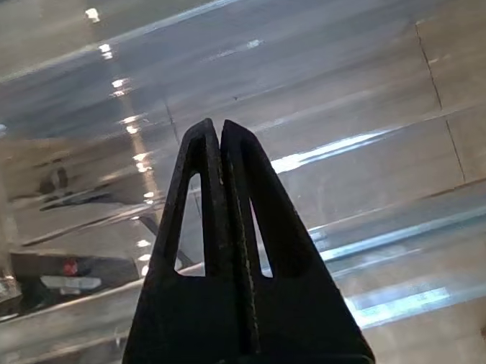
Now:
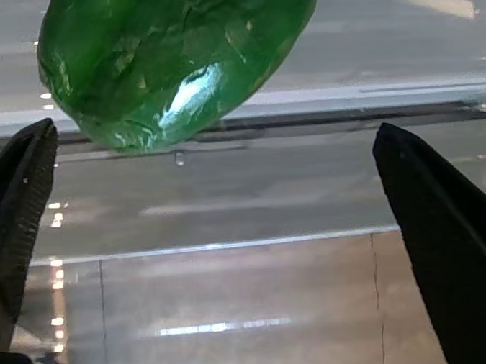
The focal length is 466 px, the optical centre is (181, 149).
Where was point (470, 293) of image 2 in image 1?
on the gripper
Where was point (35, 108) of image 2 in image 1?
out of view
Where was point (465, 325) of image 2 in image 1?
on the gripper
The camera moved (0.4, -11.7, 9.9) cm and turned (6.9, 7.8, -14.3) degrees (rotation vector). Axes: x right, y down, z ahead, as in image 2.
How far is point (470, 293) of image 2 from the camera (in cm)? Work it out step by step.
In image 1: it moves with the camera, so can't triangulate
Depth by eye: about 8.8 cm
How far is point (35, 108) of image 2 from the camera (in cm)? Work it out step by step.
In image 1: out of view, so can't triangulate
Depth by eye: about 21.4 cm
